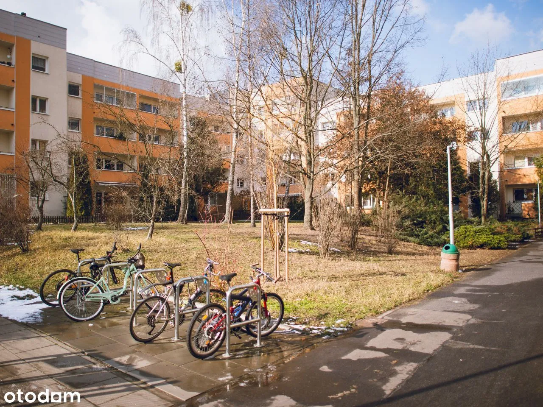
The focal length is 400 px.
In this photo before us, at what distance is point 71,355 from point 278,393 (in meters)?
2.75

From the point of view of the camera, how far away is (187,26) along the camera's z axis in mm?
21359

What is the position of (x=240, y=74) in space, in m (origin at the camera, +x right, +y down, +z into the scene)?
(-1.22, -5.11, 15.90)

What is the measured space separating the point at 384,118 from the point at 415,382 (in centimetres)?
1895

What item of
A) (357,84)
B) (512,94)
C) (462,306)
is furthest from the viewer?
(512,94)

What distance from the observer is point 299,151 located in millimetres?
16188

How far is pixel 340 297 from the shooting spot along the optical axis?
8148mm

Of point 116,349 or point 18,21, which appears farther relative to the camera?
point 18,21

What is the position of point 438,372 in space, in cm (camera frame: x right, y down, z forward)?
(184, 187, 444)

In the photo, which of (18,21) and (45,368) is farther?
(18,21)

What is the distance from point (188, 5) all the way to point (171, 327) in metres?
19.2

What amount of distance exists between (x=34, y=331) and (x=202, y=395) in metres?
3.47

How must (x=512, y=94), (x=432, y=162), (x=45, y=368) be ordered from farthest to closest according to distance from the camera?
(x=512, y=94), (x=432, y=162), (x=45, y=368)

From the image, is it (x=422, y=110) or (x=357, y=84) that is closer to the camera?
(x=357, y=84)

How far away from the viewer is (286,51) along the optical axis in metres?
15.0

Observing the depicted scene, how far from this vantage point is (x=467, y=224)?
2130cm

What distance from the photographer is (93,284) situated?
261 inches

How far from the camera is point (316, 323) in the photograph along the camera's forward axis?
642 cm

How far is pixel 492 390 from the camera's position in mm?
3979

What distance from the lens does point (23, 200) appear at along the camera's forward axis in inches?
582

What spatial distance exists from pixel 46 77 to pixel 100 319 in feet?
101

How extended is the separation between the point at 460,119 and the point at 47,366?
31.2 meters

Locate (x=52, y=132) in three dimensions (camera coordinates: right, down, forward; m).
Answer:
(-16.85, -5.43, 30.89)
